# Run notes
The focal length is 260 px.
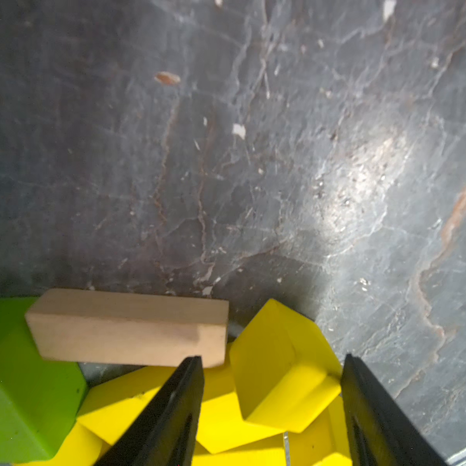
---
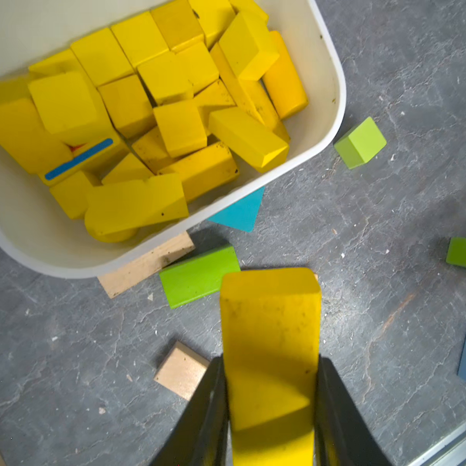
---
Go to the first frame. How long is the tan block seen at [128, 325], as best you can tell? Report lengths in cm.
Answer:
7.3 centimeters
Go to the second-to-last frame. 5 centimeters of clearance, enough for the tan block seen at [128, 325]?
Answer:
Yes
